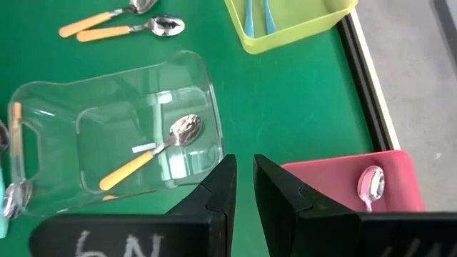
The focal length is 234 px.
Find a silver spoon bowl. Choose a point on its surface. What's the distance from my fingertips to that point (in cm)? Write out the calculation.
Where the fingertips would meet: at (250, 166), depth ≈ 10.9 cm
Silver spoon bowl: at (371, 182), depth ≈ 34.7 cm
Forward = object depth − fingertip depth = 34.7 − 10.9 = 23.8 cm
Right of the fingertips ≈ 20.7 cm
Down from the fingertips ≈ 6.6 cm
Distance = √(forward² + right² + down²) = √(23.8² + 20.7² + 6.6²) = 32.2 cm
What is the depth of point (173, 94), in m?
0.399
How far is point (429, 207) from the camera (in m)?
1.133
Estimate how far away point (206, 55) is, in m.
0.413
